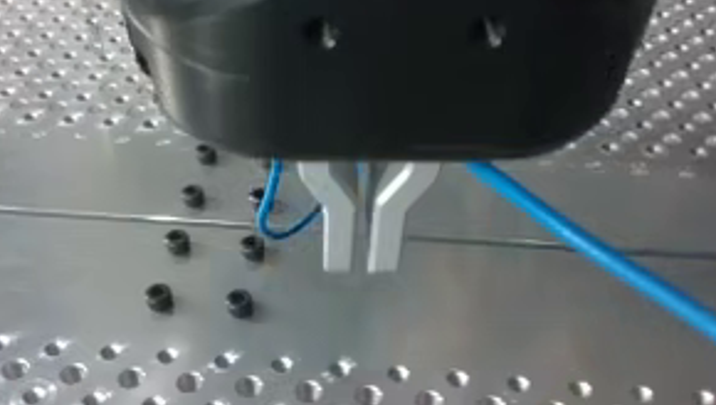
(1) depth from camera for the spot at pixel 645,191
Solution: 33.9 centimeters
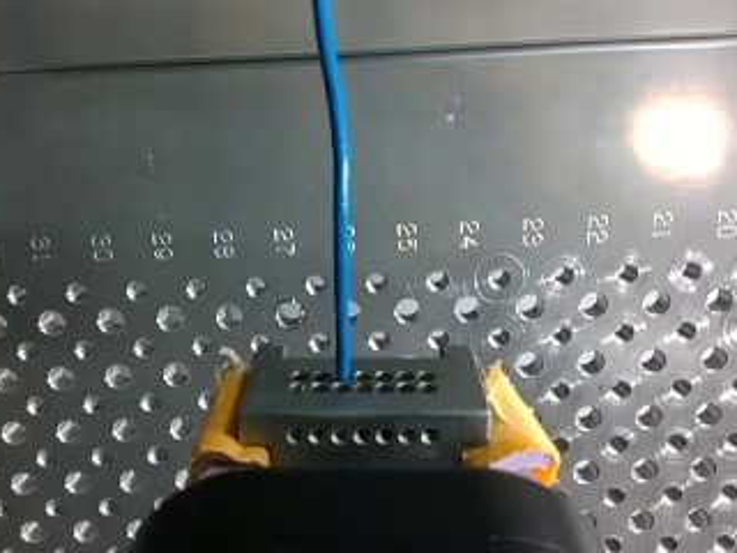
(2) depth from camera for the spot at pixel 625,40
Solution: 21.0 centimeters
